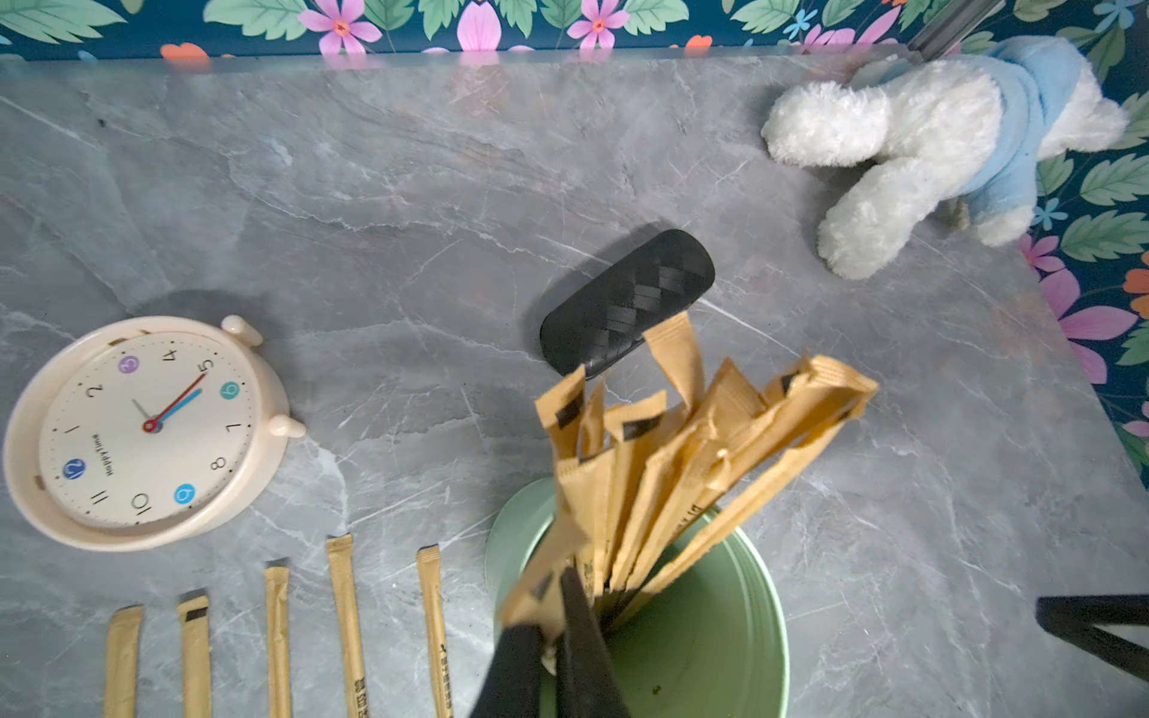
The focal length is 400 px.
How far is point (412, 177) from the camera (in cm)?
33.8
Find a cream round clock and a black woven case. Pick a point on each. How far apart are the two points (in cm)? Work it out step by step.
Cream round clock: at (145, 429), depth ≈ 22.9 cm
Black woven case: at (626, 304), depth ≈ 30.0 cm
Difference across the image ≈ 29.7 cm
Depth difference = 30.0 − 22.9 = 7.1 cm
Total distance = √(difference across the image² + depth difference²) = √(29.7² + 7.1²) = 30.5 cm
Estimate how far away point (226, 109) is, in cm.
32.4
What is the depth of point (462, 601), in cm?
26.5
